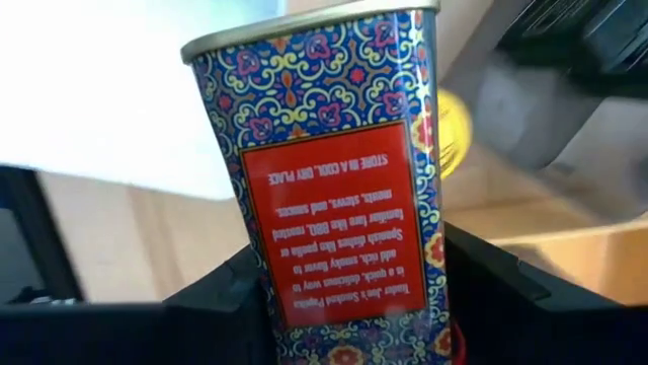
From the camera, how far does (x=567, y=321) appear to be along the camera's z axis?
5.0 cm

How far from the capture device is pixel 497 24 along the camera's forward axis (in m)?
0.247

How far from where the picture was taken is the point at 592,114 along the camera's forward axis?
270mm

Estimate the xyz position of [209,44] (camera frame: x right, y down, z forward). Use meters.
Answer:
(-0.019, -0.024, 0.055)

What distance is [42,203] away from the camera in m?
0.269

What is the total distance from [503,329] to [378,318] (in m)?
0.025

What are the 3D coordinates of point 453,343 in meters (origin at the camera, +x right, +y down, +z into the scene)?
(0.031, 0.038, 0.077)

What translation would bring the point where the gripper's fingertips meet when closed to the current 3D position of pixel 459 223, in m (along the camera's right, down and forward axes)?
(0.098, 0.013, 0.153)

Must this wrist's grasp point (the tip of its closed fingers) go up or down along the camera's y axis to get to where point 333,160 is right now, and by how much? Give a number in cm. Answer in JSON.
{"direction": "up", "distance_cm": 2.3}

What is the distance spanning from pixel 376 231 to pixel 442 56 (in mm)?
232

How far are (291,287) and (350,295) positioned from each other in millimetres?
12

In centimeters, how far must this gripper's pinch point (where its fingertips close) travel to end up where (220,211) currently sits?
19.9

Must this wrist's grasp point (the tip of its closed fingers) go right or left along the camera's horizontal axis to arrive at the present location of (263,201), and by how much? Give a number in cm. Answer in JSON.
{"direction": "left", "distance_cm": 2.2}

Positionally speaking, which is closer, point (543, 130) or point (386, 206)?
point (386, 206)

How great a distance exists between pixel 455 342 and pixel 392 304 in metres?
0.024

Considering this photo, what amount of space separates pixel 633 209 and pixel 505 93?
4.57 inches

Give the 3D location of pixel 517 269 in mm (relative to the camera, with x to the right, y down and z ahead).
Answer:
(42, 18, 70)

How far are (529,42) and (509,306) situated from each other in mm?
210

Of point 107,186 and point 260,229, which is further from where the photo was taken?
point 107,186

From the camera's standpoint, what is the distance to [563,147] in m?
0.278

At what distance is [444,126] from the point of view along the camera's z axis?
0.522 feet

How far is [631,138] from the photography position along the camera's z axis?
0.921 ft

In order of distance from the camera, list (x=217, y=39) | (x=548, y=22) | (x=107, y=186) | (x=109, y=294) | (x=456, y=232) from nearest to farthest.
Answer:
(x=217, y=39)
(x=456, y=232)
(x=548, y=22)
(x=107, y=186)
(x=109, y=294)

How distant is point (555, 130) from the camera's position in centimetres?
27.3

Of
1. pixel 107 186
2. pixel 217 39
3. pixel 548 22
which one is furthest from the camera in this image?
pixel 107 186

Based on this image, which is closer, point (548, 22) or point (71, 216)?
point (548, 22)

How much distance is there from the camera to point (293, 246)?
6.4 centimetres
